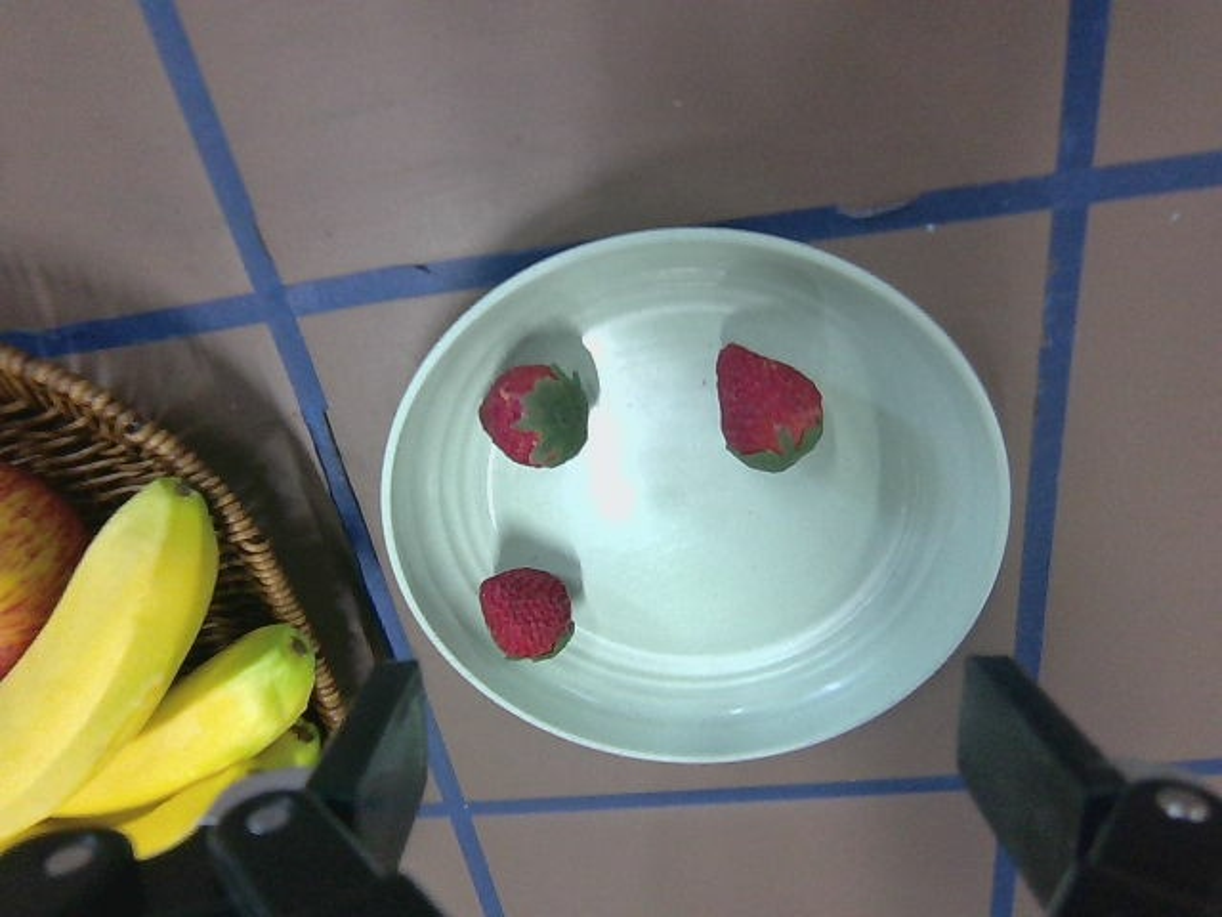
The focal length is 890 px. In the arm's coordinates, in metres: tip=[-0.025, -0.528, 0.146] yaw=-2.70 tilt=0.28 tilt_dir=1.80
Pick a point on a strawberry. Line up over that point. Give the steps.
Strawberry: at (770, 402)
Spot straight below the gripper: (696, 381)
Error right in the picture ≈ 0.021 m
Error up in the picture ≈ 0.004 m
Picture right, in the arm's axes = (cos(yaw), sin(yaw)) = (cos(-2.70), sin(-2.70)) = (-0.904, -0.427)
Picture up, in the arm's axes = (-sin(yaw), cos(yaw)) = (0.427, -0.904)
Move = error right × picture right + error up × picture up = 0.021 × (-0.904, -0.427) + 0.004 × (0.427, -0.904) = (-0.017, -0.013) m
Target = tip + move = (-0.025, -0.528) + (-0.017, -0.013) = (-0.042, -0.541) m
Distance to move = √((-0.017)² + (-0.013)²) = 0.021 m
Lined up before the move (within 0.02 m)? 0.021 ≥ 0.02, so no
